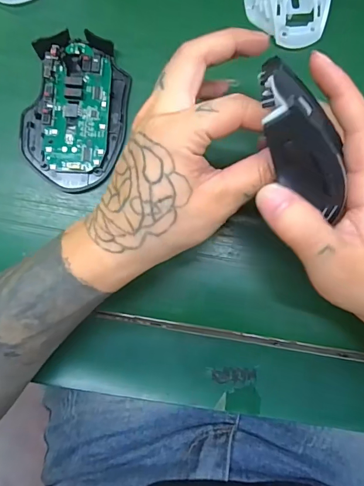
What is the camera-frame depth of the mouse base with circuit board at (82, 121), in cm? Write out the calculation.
Edges: (88, 30), (63, 191)
Actual span across the line of sight: about 12.1 cm
Apparent span = sqrt((88 - 63)^2 + (191 - 30)^2) = 163 px
Focal length: about 380 px
Depth = focal length * actual span / apparent span = 380 * 12.1 / 163 = 28.2 cm
